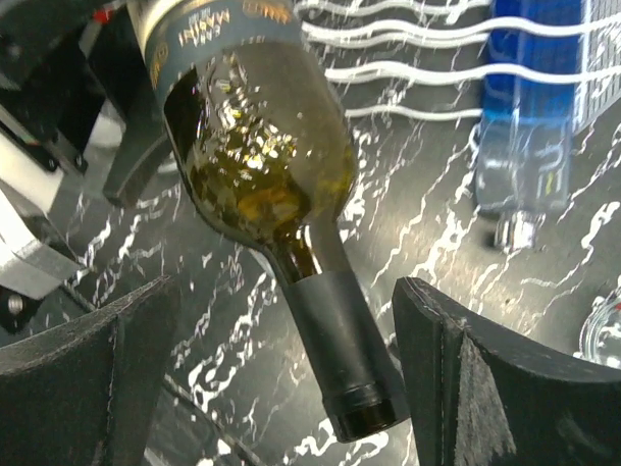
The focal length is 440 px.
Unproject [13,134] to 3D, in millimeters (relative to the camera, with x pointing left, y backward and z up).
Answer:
(126, -186, 42)

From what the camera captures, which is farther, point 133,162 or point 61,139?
point 133,162

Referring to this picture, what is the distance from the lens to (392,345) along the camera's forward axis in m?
0.450

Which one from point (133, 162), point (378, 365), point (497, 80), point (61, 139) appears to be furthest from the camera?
point (497, 80)

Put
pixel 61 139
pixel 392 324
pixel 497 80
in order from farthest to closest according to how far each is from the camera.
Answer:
pixel 392 324
pixel 497 80
pixel 61 139

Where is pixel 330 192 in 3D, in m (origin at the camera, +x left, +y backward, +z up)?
(-0.008, -0.169, 0.016)

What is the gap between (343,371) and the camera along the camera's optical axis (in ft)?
0.474

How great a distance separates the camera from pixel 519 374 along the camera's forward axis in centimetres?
6.5

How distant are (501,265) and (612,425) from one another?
1.379 feet

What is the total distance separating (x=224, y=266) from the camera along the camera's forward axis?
496 millimetres

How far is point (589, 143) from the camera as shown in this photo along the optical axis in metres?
0.437

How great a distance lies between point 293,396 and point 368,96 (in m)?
0.333

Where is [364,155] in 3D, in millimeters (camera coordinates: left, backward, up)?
(-58, -479, 84)

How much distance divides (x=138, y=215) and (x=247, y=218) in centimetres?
40.0

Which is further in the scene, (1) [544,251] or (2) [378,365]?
(1) [544,251]

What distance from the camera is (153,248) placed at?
1.690ft

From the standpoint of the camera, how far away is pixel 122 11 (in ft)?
0.744

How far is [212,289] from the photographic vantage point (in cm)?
49.6

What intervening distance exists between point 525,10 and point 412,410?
1.240ft

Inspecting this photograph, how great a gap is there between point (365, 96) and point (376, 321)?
244 millimetres

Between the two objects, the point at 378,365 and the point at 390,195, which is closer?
the point at 378,365

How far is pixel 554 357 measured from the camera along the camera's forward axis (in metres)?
0.079

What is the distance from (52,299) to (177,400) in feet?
0.667
